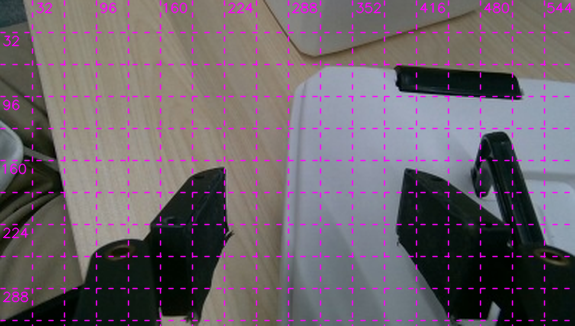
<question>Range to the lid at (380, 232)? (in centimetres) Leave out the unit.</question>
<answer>14</answer>
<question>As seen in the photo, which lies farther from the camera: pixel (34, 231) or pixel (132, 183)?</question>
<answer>pixel (34, 231)</answer>
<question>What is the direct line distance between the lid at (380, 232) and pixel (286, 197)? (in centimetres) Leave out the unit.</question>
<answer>5</answer>
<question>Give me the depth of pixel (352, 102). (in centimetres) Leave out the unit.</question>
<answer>17</answer>
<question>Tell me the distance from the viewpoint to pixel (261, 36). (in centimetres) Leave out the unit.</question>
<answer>22</answer>
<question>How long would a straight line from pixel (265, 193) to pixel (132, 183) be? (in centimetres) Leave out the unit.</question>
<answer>7</answer>
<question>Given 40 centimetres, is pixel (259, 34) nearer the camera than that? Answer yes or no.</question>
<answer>yes</answer>
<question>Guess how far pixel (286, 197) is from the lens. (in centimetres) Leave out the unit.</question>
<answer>15</answer>
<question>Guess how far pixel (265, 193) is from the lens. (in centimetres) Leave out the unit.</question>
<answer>17</answer>
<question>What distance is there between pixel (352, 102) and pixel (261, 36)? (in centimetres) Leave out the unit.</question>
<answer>9</answer>
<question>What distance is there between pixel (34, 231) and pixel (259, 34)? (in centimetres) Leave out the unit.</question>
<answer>22</answer>
